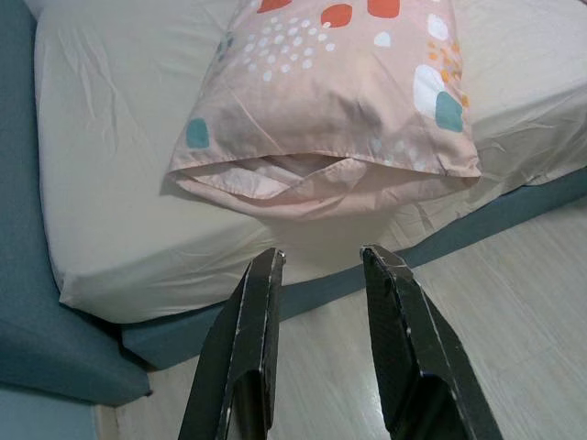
How far does the surface at (x=459, y=378) lie from the point of view of this shot (millimeters)?

The range from the camera to the surface at (x=459, y=378) is 67 millimetres.

Please tell me the depth of the surface at (x=482, y=333) as seen from the camera. Report lengths in millimeters.

The picture puts the surface at (x=482, y=333) at a depth of 856 millimetres.

Calculate the distance from the surface at (x=154, y=196) to the surface at (x=482, y=333). Report lengths in millimeters.

Taking depth into account, the surface at (x=154, y=196) and the surface at (x=482, y=333) are 777 millimetres apart.

Depth-wise, the surface at (x=61, y=279) or the surface at (x=404, y=337): which comes first?

Of the surface at (x=61, y=279) and the surface at (x=404, y=337), the one in front from the camera's view is the surface at (x=404, y=337).

Which is closest to the camera between the surface at (x=219, y=334) and the surface at (x=154, y=196)?

Of the surface at (x=219, y=334) and the surface at (x=154, y=196), the camera is closer to the surface at (x=219, y=334).

the depth at the surface at (x=392, y=290) (millimeters)?

Judging by eye, the surface at (x=392, y=290) is 85 millimetres from the camera.

How far is the surface at (x=219, y=334) from the surface at (x=61, y=279) (millimeters)?

The 3D distance between the surface at (x=219, y=334) and the surface at (x=61, y=279) comes to 546 millimetres.

Length of the straight line joining the surface at (x=404, y=337) and the surface at (x=459, y=378) (millimeters)?

distance from the surface at (x=404, y=337) to the surface at (x=459, y=378) is roughly 12 millimetres

